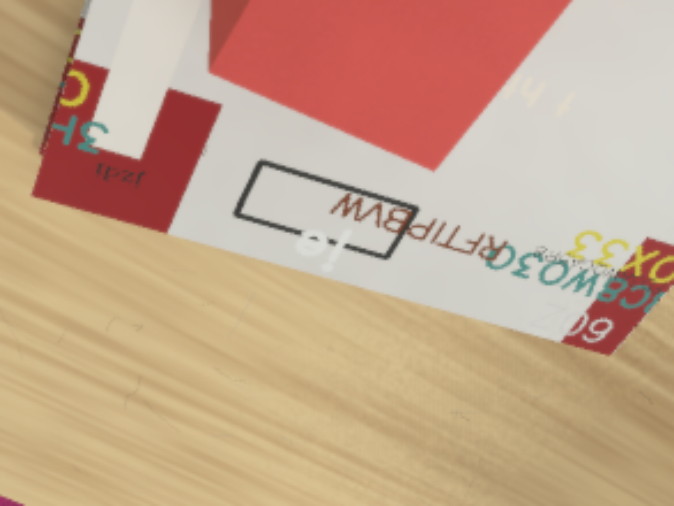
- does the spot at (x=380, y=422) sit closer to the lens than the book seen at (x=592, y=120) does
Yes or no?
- no
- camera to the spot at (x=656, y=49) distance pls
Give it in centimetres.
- roughly 20.3 centimetres
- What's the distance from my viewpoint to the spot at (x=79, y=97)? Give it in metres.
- roughly 0.202 metres
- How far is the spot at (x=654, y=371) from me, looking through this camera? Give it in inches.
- roughly 10.9 inches
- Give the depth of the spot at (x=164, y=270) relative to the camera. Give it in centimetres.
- roughly 24.8 centimetres
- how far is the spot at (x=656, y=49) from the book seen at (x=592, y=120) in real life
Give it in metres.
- roughly 0.016 metres
